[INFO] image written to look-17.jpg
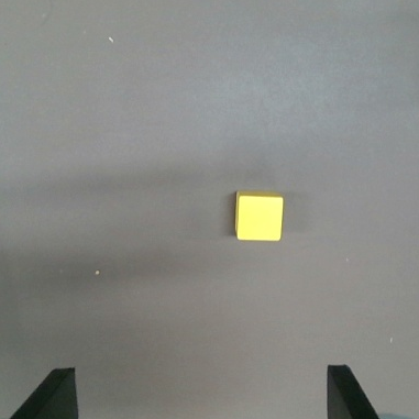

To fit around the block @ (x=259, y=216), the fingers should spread 54 millimetres.
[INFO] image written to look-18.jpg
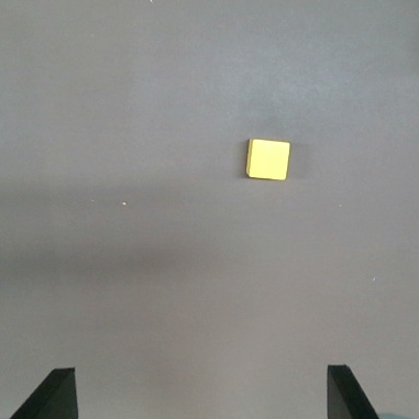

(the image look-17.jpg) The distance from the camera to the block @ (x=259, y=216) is 478 millimetres.
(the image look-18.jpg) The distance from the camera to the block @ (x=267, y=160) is 564 millimetres.
